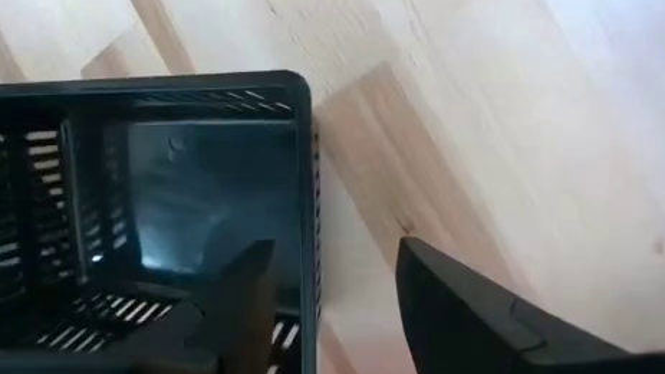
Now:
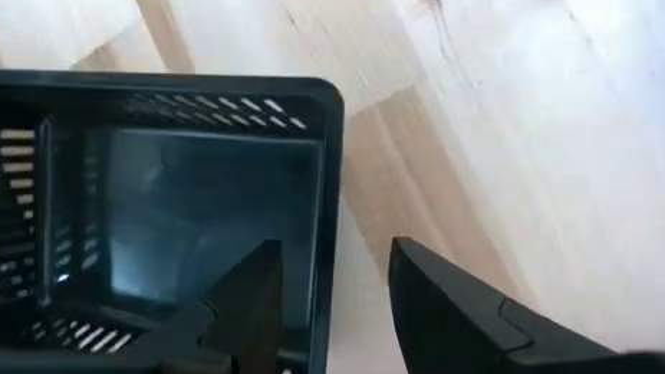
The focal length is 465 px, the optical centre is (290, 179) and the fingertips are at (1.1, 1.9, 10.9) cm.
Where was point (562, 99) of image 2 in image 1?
[525, 63]
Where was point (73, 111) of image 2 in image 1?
[88, 110]
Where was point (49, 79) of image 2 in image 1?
[61, 89]
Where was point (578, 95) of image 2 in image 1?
[540, 58]
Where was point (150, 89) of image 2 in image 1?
[147, 91]
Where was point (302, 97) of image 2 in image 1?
[274, 87]
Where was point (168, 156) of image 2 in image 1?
[177, 143]
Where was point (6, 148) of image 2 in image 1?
[34, 148]
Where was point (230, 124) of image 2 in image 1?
[226, 111]
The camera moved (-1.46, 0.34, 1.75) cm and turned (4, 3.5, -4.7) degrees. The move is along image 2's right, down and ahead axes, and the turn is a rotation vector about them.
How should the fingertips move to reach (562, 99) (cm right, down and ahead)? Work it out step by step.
Match in image 1: (525, 63)
Lens distortion: small
With the camera's turn undone = (525, 63) rotated by (-4, -3.5, 4.7) degrees = (495, 117)
Parallax in x = 495 - 562 = -67 px
Pixels from centre = 495 - 290 = 205 px
Depth = (focal length * move right - pixels from centre * move ahead) / parallax = (465 * (-1.46) - 205 * 1.75) / (-67) = (-678.9 - 358.75) / (-67) = -1037.65 / (-67) = 15.5 cm
Right of the camera = (x - centre x) * depth / focal length = (562 - 290) * 15.5 / 465 = 9.1 cm
Down from the camera = (y - centre y) * depth / focal length = (99 - 179) * 15.5 / 465 = -2.7 cm
From the fingertips = (right, down, depth) - fingertips = (9.1, -2.7, 15.5) - (1.1, 1.9, 10.9) = (8.0, -4.6, 4.6) cm
Would the fingertips close on that exact spot? no
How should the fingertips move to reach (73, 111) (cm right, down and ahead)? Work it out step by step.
Match in image 1: (88, 110)
Lens distortion: small
With the camera's turn undone = (88, 110) rotated by (-4, -3.5, 4.7) degrees = (61, 124)
Parallax in y = 124 - 111 = 13 px
Pixels from centre = 124 - 179 = -55 px
Depth = (focal length * move down - pixels from centre * move ahead) / parallax = (465 * 0.34 - (-55) * 1.75) / 13 = (158.1 - (-96.25)) / 13 = 254.35 / 13 = 19.6 cm
Right of the camera = (x - centre x) * depth / focal length = (73 - 290) * 19.6 / 465 = -9.1 cm
Down from the camera = (y - centre y) * depth / focal length = (111 - 179) * 19.6 / 465 = -2.9 cm
From the fingertips = (right, down, depth) - fingertips = (-9.1, -2.9, 19.6) - (1.1, 1.9, 10.9) = (-10.2, -4.8, 8.7) cm
Would the fingertips close on that exact spot? no
